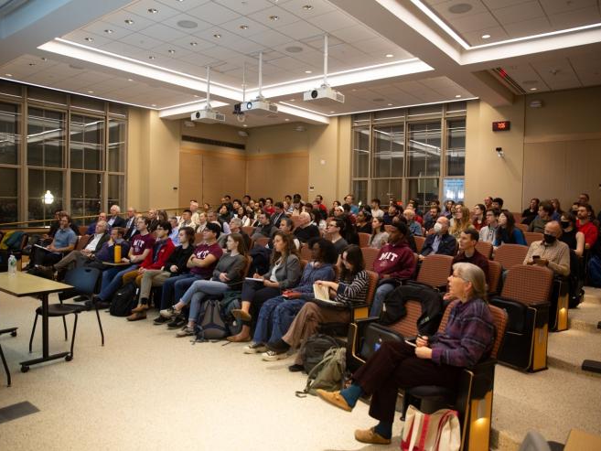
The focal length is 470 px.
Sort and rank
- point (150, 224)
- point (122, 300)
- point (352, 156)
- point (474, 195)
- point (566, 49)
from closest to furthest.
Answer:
point (122, 300)
point (566, 49)
point (150, 224)
point (474, 195)
point (352, 156)

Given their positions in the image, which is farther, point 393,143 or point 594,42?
point 393,143

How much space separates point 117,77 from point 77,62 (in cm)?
138

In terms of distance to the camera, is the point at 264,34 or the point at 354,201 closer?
the point at 264,34

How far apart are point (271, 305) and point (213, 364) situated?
2.63ft

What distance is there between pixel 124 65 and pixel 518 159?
902 centimetres

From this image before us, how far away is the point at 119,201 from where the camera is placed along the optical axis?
1393 cm

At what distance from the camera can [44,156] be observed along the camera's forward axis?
12.3 meters

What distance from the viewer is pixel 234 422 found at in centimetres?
329

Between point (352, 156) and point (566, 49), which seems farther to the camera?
point (352, 156)

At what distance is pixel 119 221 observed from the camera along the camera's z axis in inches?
399

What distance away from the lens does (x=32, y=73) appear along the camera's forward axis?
406 inches

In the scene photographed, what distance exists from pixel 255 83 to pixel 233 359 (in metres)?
7.95

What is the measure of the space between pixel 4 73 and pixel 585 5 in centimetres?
1118

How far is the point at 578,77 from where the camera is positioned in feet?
30.9

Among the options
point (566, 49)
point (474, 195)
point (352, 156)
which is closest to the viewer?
point (566, 49)

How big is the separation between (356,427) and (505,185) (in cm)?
951

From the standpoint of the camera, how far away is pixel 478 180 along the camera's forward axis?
1153cm

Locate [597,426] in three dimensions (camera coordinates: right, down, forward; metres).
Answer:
(1.94, 1.31, 3.01)

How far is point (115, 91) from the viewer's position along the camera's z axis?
11739 millimetres

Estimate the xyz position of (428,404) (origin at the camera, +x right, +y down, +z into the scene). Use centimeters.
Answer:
(77, 107, 279)

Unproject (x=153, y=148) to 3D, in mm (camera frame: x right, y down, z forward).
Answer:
(-4379, -2285, 13924)

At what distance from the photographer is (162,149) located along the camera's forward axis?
1417cm
